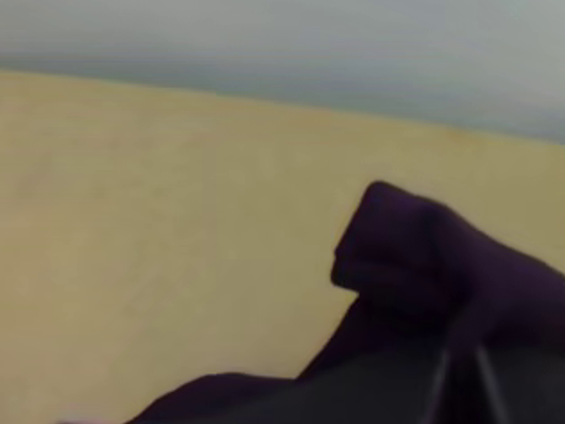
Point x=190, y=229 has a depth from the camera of 50.3 centimeters.
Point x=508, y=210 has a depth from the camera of 59.8 centimeters.
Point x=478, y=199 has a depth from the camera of 59.8 centimeters.
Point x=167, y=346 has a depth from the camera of 43.4 centimeters.
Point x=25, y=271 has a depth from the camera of 44.5 centimeters.
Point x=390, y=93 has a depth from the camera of 67.3 centimeters.
